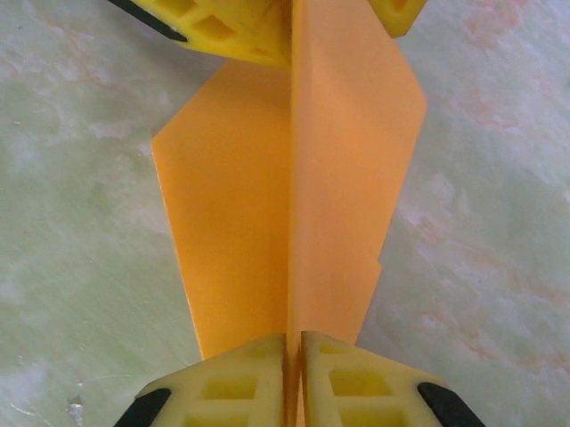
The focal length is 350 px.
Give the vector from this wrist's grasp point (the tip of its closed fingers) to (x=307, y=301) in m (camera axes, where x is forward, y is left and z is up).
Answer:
(0.023, -0.005, 0.007)

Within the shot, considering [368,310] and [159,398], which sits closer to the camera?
[159,398]

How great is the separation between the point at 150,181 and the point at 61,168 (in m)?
0.028

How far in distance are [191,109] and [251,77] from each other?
32mm

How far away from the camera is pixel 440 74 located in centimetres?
20.2

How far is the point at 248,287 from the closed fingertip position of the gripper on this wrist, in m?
0.030

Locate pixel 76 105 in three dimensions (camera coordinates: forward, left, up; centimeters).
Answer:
(12.6, 7.8, 4.0)

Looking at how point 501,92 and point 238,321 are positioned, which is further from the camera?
point 501,92

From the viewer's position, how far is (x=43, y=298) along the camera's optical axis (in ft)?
0.326

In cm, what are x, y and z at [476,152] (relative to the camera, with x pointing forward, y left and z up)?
(18.4, -10.1, 3.3)

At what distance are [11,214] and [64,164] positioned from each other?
0.022 m

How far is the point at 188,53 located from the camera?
0.151 metres

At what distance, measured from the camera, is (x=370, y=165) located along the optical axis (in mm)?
149

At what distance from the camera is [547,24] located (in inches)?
10.69

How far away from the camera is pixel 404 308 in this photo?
5.28 inches

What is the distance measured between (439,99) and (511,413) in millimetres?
153

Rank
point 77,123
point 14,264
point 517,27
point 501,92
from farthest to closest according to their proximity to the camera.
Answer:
point 517,27, point 501,92, point 77,123, point 14,264

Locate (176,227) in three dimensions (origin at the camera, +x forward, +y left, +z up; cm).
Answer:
(11.9, 3.8, -0.5)

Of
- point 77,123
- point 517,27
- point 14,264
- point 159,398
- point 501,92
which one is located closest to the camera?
point 159,398

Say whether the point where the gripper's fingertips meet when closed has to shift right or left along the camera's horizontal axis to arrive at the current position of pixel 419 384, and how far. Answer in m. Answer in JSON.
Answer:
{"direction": "right", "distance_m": 0.023}

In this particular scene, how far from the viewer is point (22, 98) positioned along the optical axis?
12.1 cm

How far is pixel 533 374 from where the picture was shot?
140mm

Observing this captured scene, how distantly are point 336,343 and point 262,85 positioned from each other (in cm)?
11.5

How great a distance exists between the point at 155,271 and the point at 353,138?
9.4 cm

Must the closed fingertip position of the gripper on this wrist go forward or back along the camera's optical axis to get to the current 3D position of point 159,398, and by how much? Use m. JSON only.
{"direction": "back", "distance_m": 0.032}

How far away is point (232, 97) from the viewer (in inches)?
5.78
